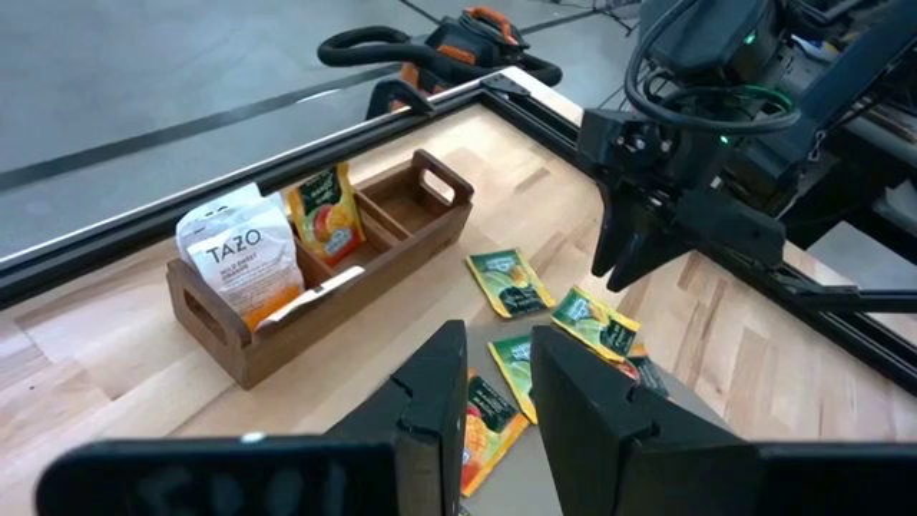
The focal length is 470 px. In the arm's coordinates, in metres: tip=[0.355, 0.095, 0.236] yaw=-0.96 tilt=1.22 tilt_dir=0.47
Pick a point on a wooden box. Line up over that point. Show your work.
Wooden box: pixel (403, 238)
Spot straight below the gripper: below the picture
Gap right in the picture ≈ -0.003 m
Gap up in the picture ≈ 0.231 m
Picture right, in the arm's axes = (cos(yaw), sin(yaw)) = (cos(-0.96), sin(-0.96)) = (0.574, -0.819)
Picture up, in the arm's axes = (-sin(yaw), cos(yaw)) = (0.819, 0.574)
Move = gap right × picture right + gap up × picture up = -0.003 × (0.574, -0.819) + 0.231 × (0.819, 0.574) = (0.187, 0.135) m
Target = tip + move = (0.355, 0.095) + (0.187, 0.135) = (0.542, 0.230) m
Distance to move = √(0.187² + 0.135²) = 0.231 m
Already lined up (within 0.02 m)? 0.231 ≥ 0.02, so no
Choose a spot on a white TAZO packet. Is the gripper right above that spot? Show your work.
White TAZO packet: pixel (234, 234)
Spot straight below the gripper: below the picture
Gap right in the picture ≈ -0.111 m
Gap up in the picture ≈ 0.155 m
Picture right, in the arm's axes = (cos(yaw), sin(yaw)) = (cos(-0.96), sin(-0.96)) = (0.574, -0.819)
Picture up, in the arm's axes = (-sin(yaw), cos(yaw)) = (0.819, 0.574)
Move = gap right × picture right + gap up × picture up = -0.111 × (0.574, -0.819) + 0.155 × (0.819, 0.574) = (0.063, 0.180) m
Target = tip + move = (0.355, 0.095) + (0.063, 0.180) = (0.418, 0.275) m
Distance to move = √(0.063² + 0.180²) = 0.191 m
Lined up (within 0.02 m)? 0.191 ≥ 0.02, so no
